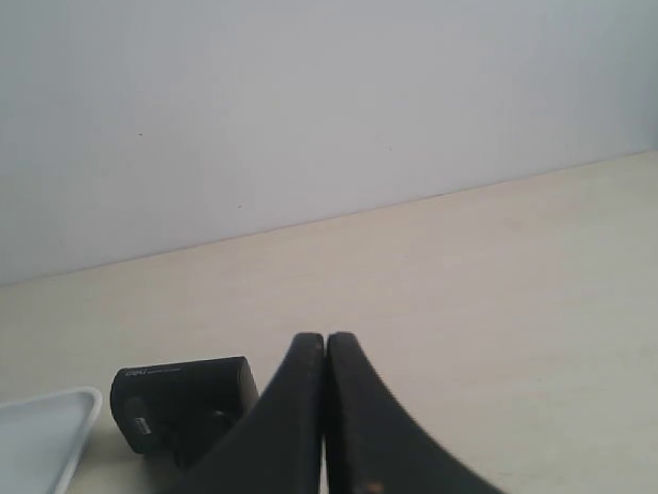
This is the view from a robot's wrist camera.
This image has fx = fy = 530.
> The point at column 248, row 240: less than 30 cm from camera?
nope
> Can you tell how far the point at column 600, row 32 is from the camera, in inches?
23.4 in
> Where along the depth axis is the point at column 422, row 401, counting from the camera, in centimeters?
39.5 cm
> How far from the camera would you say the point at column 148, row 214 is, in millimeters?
669 mm
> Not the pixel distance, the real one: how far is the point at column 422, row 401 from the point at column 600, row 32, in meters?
0.471 m
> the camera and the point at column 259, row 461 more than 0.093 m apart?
nope
